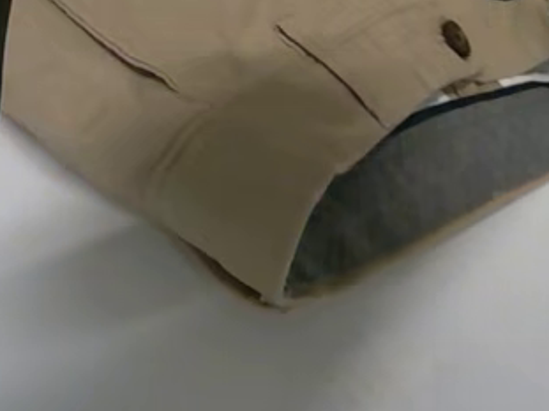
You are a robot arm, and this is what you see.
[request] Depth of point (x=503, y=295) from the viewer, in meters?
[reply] About 0.236 m.
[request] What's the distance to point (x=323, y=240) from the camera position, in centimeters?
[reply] Looks like 21.7 cm.
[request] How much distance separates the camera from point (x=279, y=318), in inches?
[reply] It's about 7.6 in away.
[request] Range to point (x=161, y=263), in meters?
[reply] Close to 0.187 m.
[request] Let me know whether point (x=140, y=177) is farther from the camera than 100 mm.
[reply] Yes.
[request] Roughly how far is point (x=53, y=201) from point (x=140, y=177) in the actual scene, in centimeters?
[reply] Around 2.3 cm.
